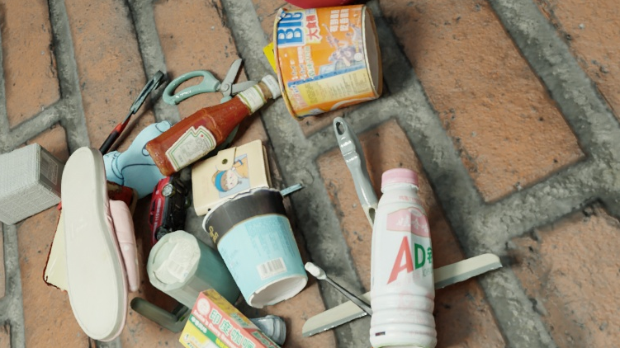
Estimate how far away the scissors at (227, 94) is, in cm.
113.7
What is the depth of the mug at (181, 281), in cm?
96.2
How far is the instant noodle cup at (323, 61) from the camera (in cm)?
98.1
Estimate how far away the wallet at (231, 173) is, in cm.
105.5
